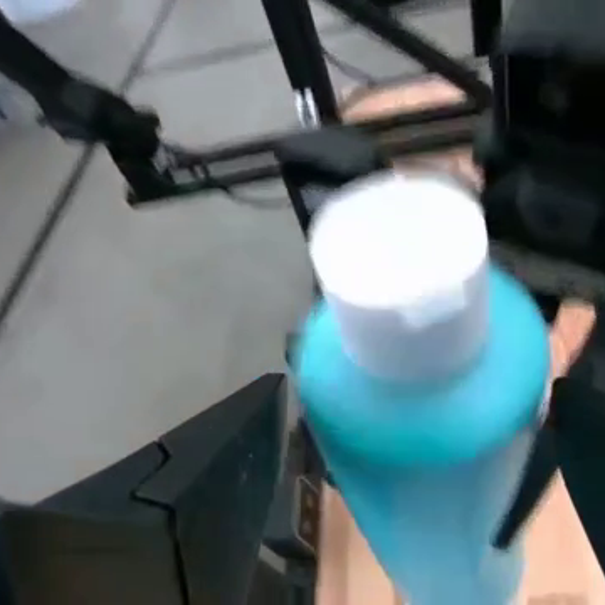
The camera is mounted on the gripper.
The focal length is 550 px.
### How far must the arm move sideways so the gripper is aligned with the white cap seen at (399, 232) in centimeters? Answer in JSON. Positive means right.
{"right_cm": -0.6}

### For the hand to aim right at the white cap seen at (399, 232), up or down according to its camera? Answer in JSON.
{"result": "up"}

